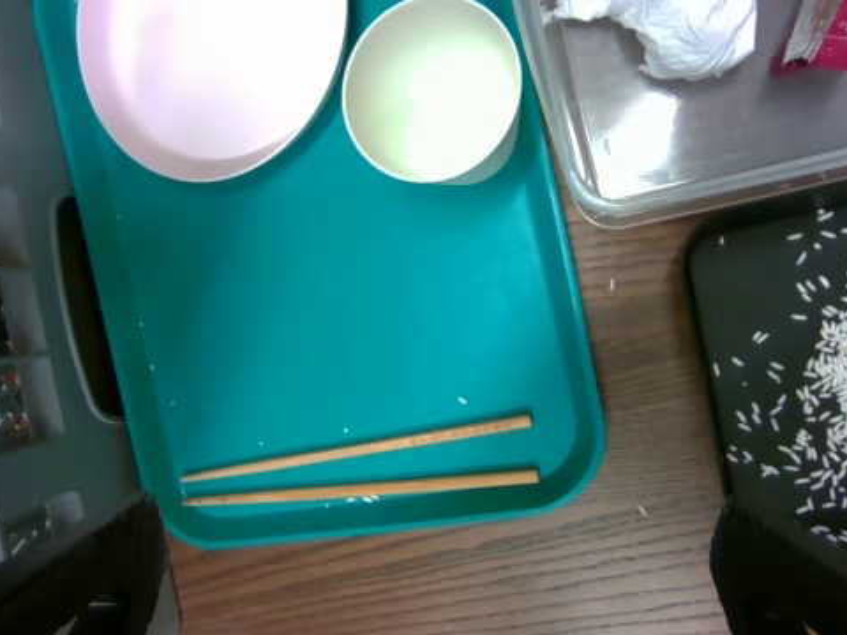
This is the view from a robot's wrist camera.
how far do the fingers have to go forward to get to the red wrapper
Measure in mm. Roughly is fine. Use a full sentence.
The along-axis distance from the fingertips to the red wrapper works out to 185mm.
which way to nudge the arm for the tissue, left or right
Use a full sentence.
The tissue is positioned to the gripper's right.
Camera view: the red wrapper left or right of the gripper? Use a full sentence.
To reach the red wrapper, the hand has to go right.
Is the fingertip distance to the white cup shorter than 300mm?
yes
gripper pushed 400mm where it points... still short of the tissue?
no
